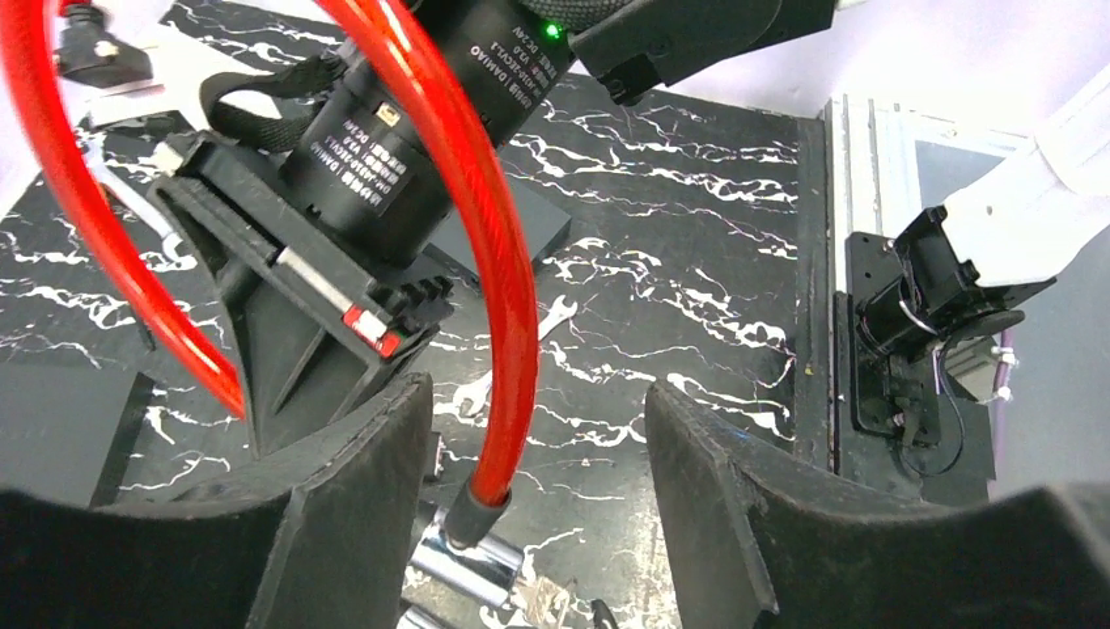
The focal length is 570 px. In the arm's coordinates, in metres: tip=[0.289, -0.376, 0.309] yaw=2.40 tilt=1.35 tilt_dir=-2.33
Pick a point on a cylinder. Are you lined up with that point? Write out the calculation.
Cylinder: pixel (360, 176)
Where the gripper would land if lowered vertically: (507, 529)
Offset right in the picture ≈ -0.056 m
Offset up in the picture ≈ 0.070 m
Picture right, in the arm's axes = (cos(yaw), sin(yaw)) = (cos(2.40), sin(2.40)) = (-0.737, 0.675)
Picture up, in the arm's axes = (-sin(yaw), cos(yaw)) = (-0.675, -0.737)
Move = offset right × picture right + offset up × picture up = -0.056 × (-0.737, 0.675) + 0.070 × (-0.675, -0.737) = (-0.006, -0.089) m
Target = tip + move = (0.289, -0.376) + (-0.006, -0.089) = (0.283, -0.465) m
Distance to move = √((-0.006)² + (-0.089)²) = 0.089 m
Lined up (within 0.02 m)? 0.089 ≥ 0.02, so no
